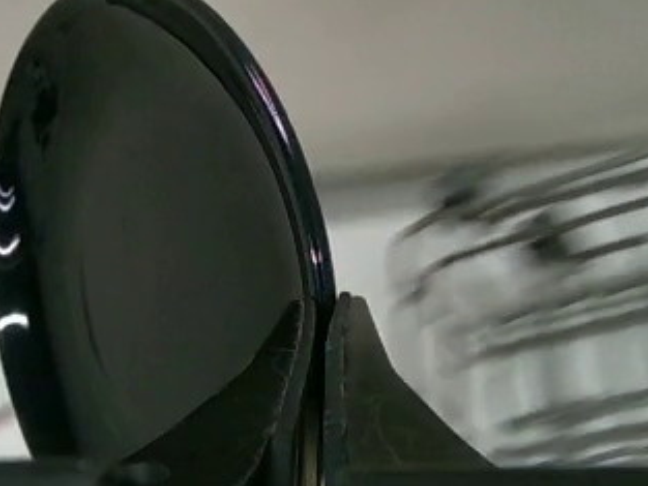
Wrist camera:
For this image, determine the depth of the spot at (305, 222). About 0.158m.
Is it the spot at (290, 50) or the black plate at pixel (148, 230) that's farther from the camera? The spot at (290, 50).
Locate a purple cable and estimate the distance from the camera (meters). No purple cable visible.
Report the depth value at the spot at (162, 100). About 0.191m.
